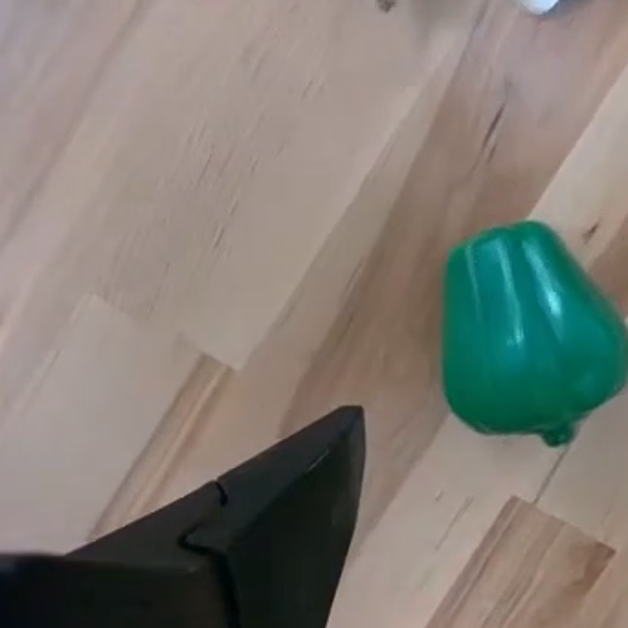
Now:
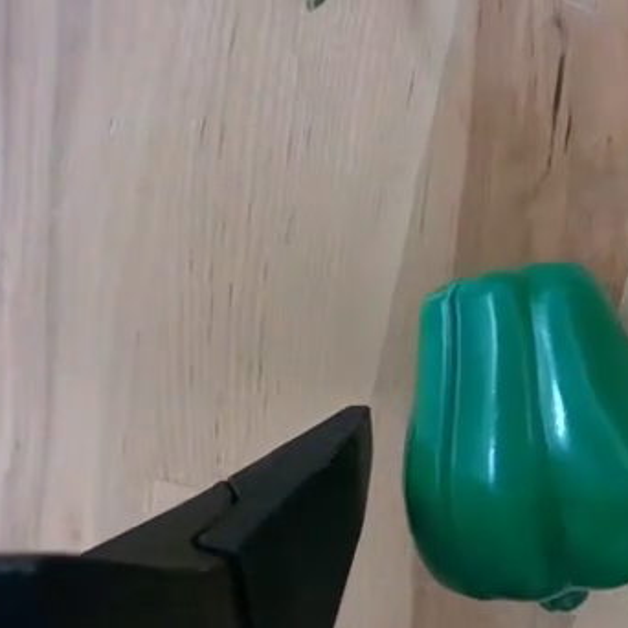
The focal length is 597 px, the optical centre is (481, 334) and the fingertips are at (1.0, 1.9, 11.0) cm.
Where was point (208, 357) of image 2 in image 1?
[183, 212]
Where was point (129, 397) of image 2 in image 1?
[102, 221]
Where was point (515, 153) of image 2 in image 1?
[455, 151]
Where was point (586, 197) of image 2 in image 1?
[489, 201]
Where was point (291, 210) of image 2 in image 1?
[290, 131]
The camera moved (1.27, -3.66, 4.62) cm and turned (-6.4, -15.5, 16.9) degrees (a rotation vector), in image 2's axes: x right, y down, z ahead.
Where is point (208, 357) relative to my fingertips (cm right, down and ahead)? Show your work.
Match in image 1: (183, 212)
Lens distortion: small
With the camera's turn undone = (183, 212) rotated by (6.4, 15.5, -16.9) degrees = (330, 220)
Disparity in y = 220 - 357 = -137 px
Pixels from centre = 220 - 334 = -114 px
Depth = (focal length * move down - pixels from centre * move ahead) / disparity = (597 * (-3.66) - (-114) * 4.62) / (-137) = (-2185.02 - (-526.68)) / (-137) = -1658.34 / (-137) = 12.1 cm
Right of the camera = (x - centre x) * depth / focal length = (208 - 481) * 12.1 / 597 = -5.5 cm
Down from the camera = (y - centre y) * depth / focal length = (357 - 334) * 12.1 / 597 = 0.5 cm
Offset = (right, down, depth) - fingertips = (-5.5, 0.5, 12.1) - (1.0, 1.9, 11.0) = (-6.5, -1.4, 1.1) cm
Would the fingertips close on that exact spot? no
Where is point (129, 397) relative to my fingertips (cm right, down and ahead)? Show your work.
Match in image 1: (102, 221)
Lens distortion: small
With the camera's turn undone = (102, 221) rotated by (6.4, 15.5, -16.9) degrees = (271, 251)
Disparity in y = 251 - 397 = -146 px
Pixels from centre = 251 - 334 = -83 px
Depth = (focal length * move down - pixels from centre * move ahead) / disparity = (597 * (-3.66) - (-83) * 4.62) / (-146) = (-2185.02 - (-383.46)) / (-146) = -1801.56 / (-146) = 12.3 cm
Right of the camera = (x - centre x) * depth / focal length = (129 - 481) * 12.3 / 597 = -7.3 cm
Down from the camera = (y - centre y) * depth / focal length = (397 - 334) * 12.3 / 597 = 1.3 cm
Offset = (right, down, depth) - fingertips = (-7.3, 1.3, 12.3) - (1.0, 1.9, 11.0) = (-8.3, -0.6, 1.3) cm
Would the fingertips close on that exact spot? no
